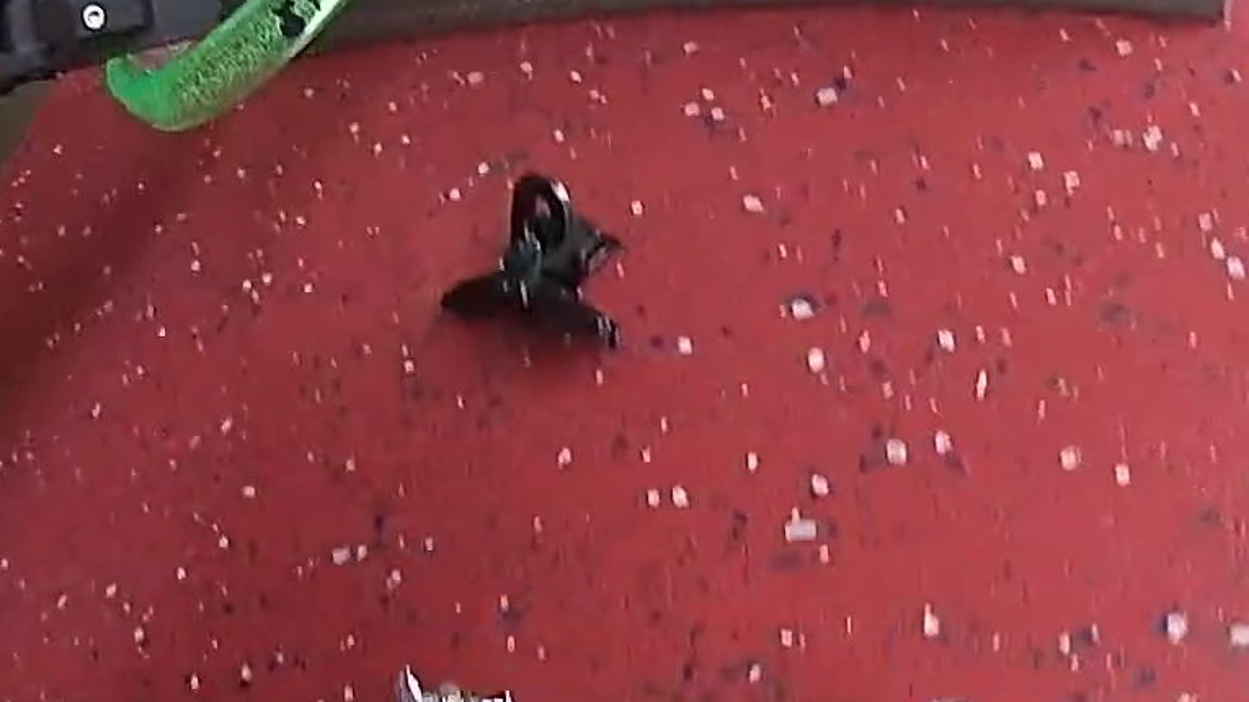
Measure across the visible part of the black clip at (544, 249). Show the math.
Real size ≈ 2.7 cm
Opposite edges: (530, 320), (557, 184)
Size in the image = √((557 − 530)² + (320 − 184)²) = 139 px
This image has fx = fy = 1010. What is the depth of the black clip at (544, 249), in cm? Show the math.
Distance from the camera = focal length × real size ÷ size in the image = 1010 × 2.7 ÷ 139 = 19.6 cm
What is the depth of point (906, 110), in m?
0.200
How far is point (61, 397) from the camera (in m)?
0.243
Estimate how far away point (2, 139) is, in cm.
105.4
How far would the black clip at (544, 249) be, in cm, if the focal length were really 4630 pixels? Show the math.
Distance from the camera = focal length × real size ÷ size in the image = 4630 × 2.7 ÷ 139 = 89.9 cm
